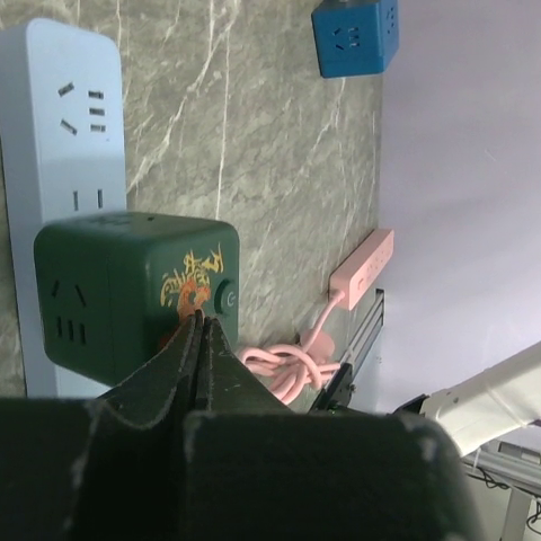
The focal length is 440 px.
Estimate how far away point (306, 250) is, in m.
0.452
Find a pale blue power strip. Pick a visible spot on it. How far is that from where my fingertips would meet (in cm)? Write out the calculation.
Where the fingertips would meet: at (203, 325), depth ≈ 14.9 cm
Pale blue power strip: at (54, 102), depth ≈ 16.1 cm
Forward = object depth − fingertip depth = 16.1 − 14.9 = 1.2 cm
Right of the fingertips ≈ -5.5 cm
Down from the fingertips ≈ -8.1 cm
Straight-line distance = √(forward² + right² + down²) = √(1.2² + (-5.5)² + (-8.1)²) = 9.9 cm
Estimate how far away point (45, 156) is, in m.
0.162
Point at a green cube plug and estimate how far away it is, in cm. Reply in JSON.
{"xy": [133, 299], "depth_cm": 13.8}
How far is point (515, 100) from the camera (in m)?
0.538
